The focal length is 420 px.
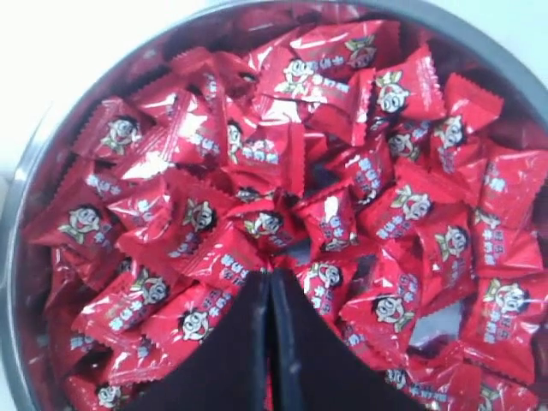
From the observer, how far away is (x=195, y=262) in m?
0.18

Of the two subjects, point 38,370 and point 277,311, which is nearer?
point 277,311

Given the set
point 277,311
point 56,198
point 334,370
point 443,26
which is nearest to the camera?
point 334,370

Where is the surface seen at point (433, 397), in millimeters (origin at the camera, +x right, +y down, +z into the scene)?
(64, 83, 168)

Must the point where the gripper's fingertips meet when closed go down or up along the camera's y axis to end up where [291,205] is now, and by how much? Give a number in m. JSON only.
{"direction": "up", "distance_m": 0.024}

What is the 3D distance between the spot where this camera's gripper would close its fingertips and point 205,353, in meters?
0.05

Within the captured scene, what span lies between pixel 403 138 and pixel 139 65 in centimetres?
11.3

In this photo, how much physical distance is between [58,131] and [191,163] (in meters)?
0.05

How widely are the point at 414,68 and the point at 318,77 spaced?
0.117ft

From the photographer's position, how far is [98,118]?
17.5 cm

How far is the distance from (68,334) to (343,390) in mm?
151

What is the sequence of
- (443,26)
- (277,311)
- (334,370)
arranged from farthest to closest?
1. (443,26)
2. (277,311)
3. (334,370)

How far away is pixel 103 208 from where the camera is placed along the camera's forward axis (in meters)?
0.18

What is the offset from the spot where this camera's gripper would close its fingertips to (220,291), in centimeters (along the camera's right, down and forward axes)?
(-2.2, 1.4, 6.5)

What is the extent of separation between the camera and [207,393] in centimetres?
6.2

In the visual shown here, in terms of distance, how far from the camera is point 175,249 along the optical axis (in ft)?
0.56

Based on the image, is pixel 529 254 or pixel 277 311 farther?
pixel 529 254

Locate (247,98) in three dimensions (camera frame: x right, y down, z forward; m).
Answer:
(-0.011, -0.037, 0.175)

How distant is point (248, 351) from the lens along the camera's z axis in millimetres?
76

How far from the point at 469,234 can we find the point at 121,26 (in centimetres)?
18.3

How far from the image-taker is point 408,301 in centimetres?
17.4

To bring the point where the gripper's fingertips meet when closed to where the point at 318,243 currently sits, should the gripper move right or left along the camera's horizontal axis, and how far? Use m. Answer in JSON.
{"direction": "right", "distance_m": 0.020}

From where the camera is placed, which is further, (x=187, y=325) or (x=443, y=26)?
(x=187, y=325)

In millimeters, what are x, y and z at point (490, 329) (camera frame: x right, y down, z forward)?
(88, 57, 172)

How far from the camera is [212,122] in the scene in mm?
179

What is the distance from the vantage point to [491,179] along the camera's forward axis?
162 millimetres
